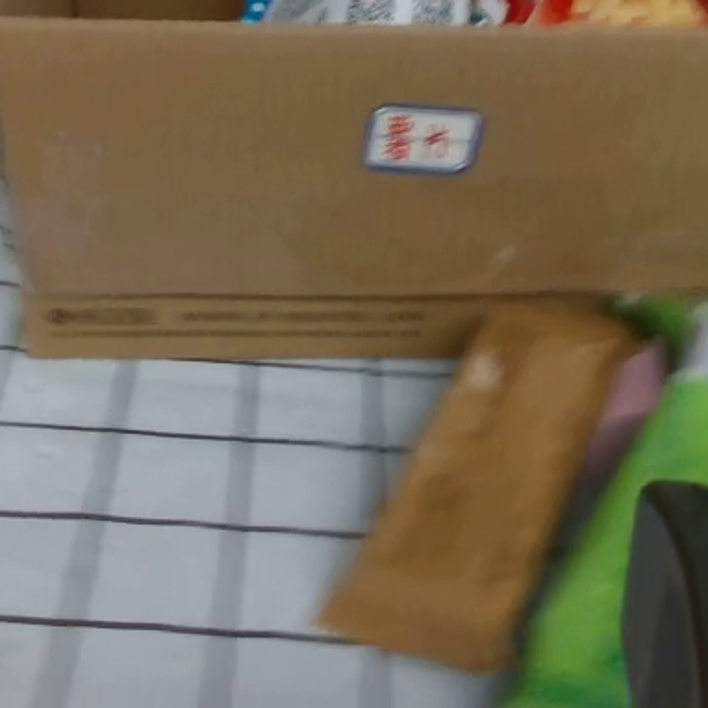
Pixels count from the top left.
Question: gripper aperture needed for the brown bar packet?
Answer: 5.1 cm

